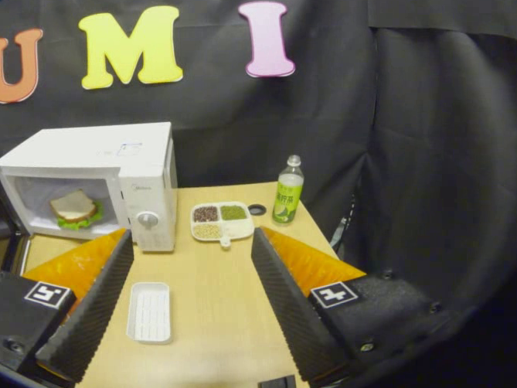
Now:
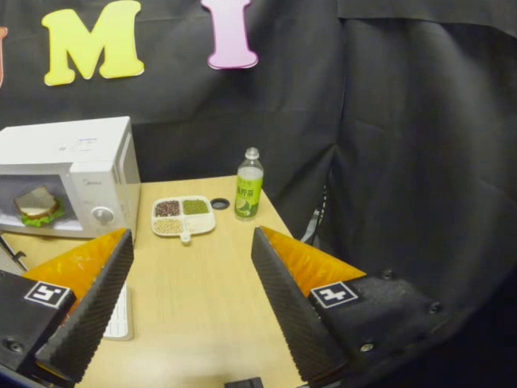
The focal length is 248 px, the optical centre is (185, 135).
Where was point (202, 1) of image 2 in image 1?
[240, 8]
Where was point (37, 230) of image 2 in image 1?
[73, 234]
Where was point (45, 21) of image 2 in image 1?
[82, 24]
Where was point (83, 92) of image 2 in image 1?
[118, 96]
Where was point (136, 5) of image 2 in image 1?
[174, 11]
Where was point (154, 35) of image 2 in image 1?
[192, 41]
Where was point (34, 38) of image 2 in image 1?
[71, 41]
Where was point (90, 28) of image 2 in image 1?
[128, 33]
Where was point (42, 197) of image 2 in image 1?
[79, 200]
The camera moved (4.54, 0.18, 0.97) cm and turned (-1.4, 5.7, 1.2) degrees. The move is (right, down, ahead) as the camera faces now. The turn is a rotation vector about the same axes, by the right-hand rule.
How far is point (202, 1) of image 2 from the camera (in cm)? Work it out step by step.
Match in image 1: (240, 8)
Lens distortion: too large to triangulate
Depth ~ 72.6 cm
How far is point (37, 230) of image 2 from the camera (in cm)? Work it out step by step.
Match in image 1: (73, 234)
Lens distortion: too large to triangulate
Depth ~ 50.3 cm
